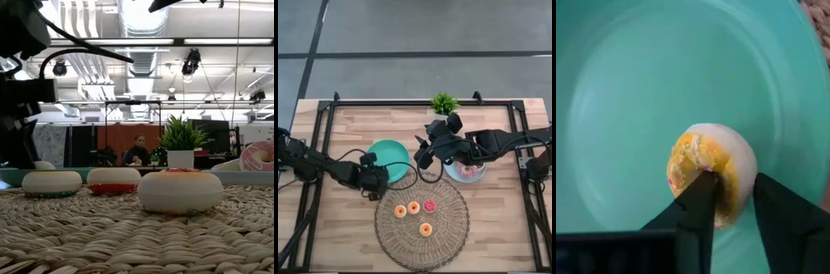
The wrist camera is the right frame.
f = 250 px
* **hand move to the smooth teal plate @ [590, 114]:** 0.09 m left, then 0.02 m up, then 0.06 m forward
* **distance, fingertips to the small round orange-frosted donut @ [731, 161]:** 0.02 m
